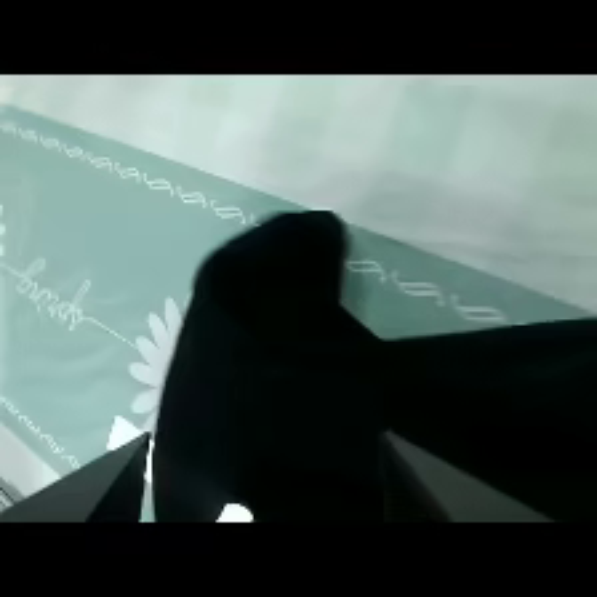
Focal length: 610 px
Query: Is distance camera to the point at 25,118 smaller than 100 centimeters? Answer yes or no.
Result: yes
Query: How far is the point at 273,115 from me, looking through this camera?
Result: Approximately 38.9 centimeters.
Query: In three-dimensional space, how far apart are the point at 219,171 and the point at 257,105?
Result: Estimated: 5.1 centimeters.
Query: Camera distance of the point at 219,171?
Result: 41.8 centimeters, roughly.
Query: Of the point at 257,105 and the point at 379,99, which one is farther from the camera?
Result: It's the point at 257,105.
Query: In this image, is the point at 390,198 over 80 centimeters away from the camera? Answer yes or no.
Result: no
Query: What's the distance from my viewpoint to the point at 145,153?
Result: It's about 46.9 centimeters away.
Query: Between the point at 379,99 and the point at 145,153, how far is it?
Result: Around 20.2 centimeters.
